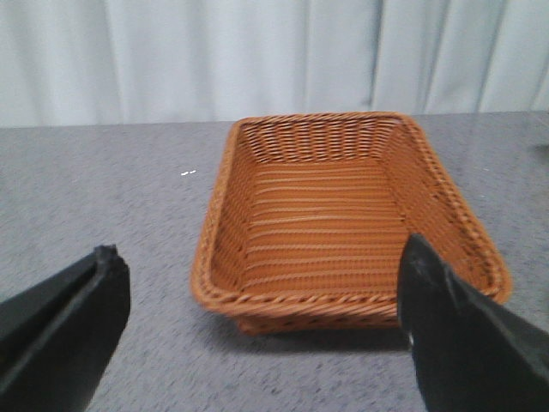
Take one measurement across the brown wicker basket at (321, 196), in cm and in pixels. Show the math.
Physical size ~ 24.0 cm
Edges: (204, 227), (473, 214)
Size in pixels = sqrt((473 - 204)**2 + (227 - 214)**2) = 269 px
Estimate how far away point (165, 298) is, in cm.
39.1
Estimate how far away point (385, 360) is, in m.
0.328
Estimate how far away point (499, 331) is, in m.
0.070
